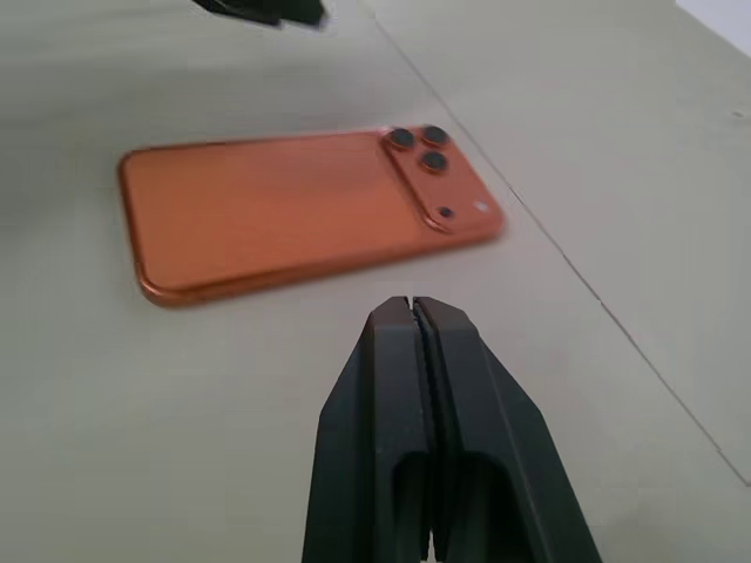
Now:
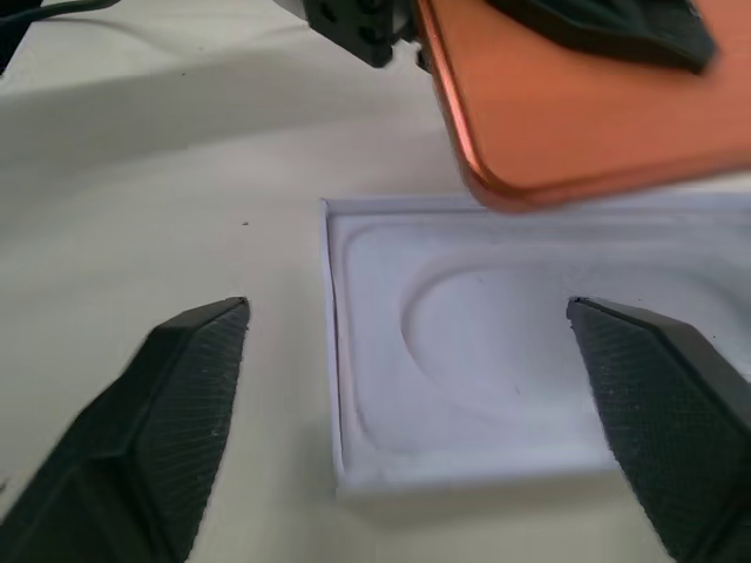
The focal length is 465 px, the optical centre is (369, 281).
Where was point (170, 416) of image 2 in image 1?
on the gripper
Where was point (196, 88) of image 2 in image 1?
out of view
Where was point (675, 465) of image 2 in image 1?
on the gripper
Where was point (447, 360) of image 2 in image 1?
out of view
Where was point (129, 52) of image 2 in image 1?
out of view
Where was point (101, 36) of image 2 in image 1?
out of view
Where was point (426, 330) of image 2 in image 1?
out of view
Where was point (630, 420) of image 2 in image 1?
on the gripper
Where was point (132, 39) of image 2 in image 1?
out of view
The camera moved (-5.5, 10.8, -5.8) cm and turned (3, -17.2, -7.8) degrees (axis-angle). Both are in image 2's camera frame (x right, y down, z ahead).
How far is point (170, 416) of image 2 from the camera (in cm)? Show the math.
Same point in image 1: it moves with the camera, so can't triangulate
Depth by eye ≈ 6.4 cm
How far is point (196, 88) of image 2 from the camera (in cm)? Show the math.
Same point in image 1: out of view, so can't triangulate
Depth by eye ≈ 22.7 cm
